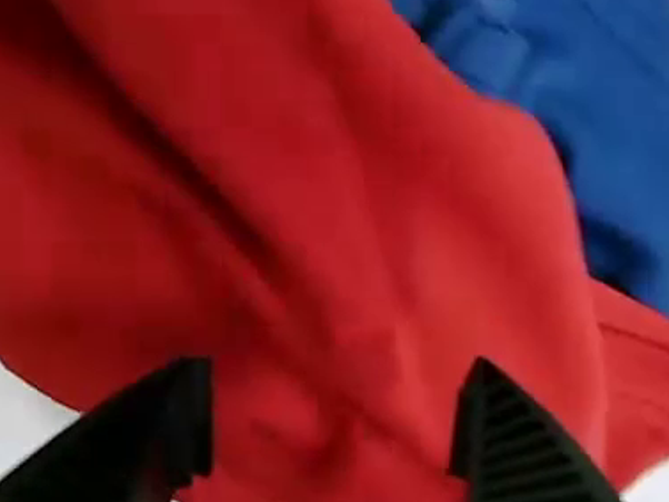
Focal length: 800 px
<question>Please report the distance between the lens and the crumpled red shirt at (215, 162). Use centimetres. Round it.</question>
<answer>about 18 centimetres</answer>
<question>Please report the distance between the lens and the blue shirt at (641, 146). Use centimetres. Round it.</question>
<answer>about 20 centimetres</answer>
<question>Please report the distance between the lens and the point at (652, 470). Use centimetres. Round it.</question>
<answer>about 24 centimetres</answer>
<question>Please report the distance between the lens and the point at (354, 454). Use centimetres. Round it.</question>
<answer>about 20 centimetres</answer>
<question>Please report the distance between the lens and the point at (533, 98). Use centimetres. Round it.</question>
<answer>about 20 centimetres</answer>
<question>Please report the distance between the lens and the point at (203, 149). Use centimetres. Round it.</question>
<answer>about 18 centimetres</answer>
